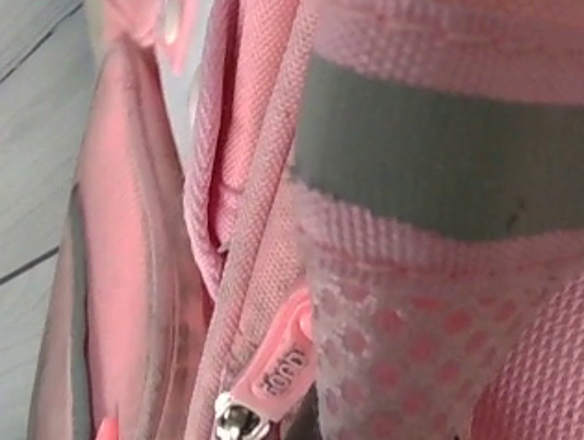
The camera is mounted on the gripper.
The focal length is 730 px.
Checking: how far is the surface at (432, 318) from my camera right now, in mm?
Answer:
It's roughly 76 millimeters from the lens.
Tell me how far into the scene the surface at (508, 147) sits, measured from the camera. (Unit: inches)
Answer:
Approximately 3.0 inches.
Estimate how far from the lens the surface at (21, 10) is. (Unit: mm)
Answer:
Roughly 745 millimeters from the viewpoint.
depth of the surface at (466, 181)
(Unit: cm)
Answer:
Roughly 7.5 centimeters.
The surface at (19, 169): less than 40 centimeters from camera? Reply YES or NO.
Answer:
NO
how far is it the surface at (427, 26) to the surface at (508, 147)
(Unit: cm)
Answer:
They're about 1.6 centimeters apart.
